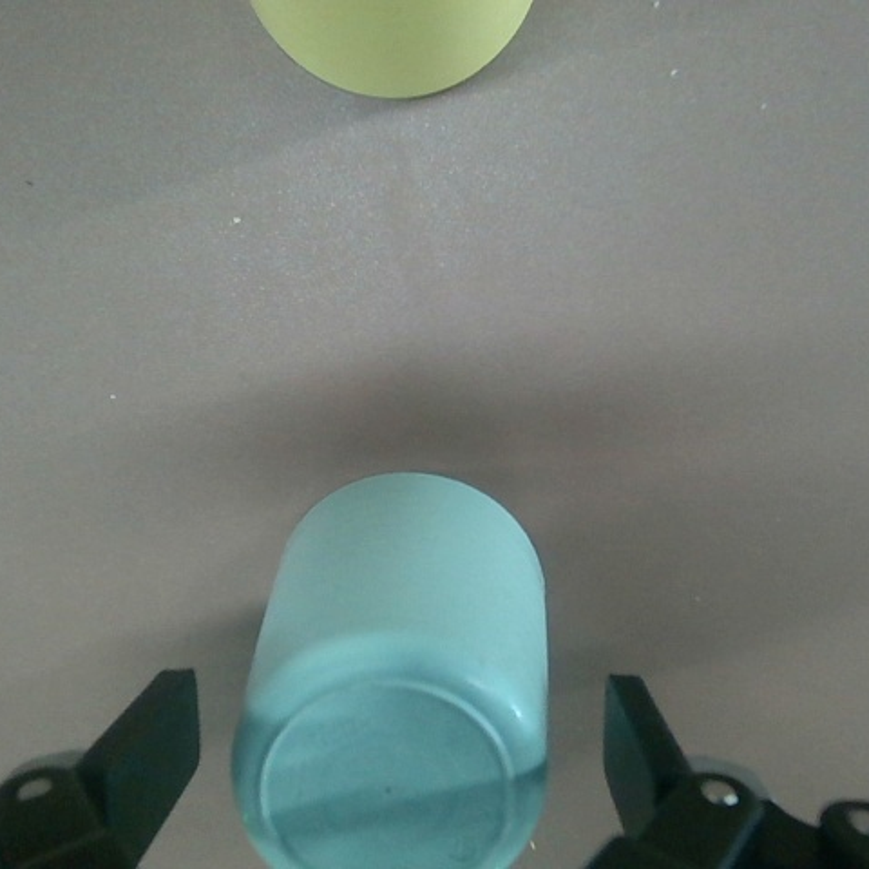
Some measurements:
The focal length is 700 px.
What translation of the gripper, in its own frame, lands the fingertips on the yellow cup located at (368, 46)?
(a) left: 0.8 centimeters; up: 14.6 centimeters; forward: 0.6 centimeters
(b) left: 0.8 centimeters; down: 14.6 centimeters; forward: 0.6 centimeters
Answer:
(a)
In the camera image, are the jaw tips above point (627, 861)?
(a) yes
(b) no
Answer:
(a)
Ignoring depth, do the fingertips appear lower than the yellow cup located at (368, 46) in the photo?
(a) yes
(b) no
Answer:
(a)
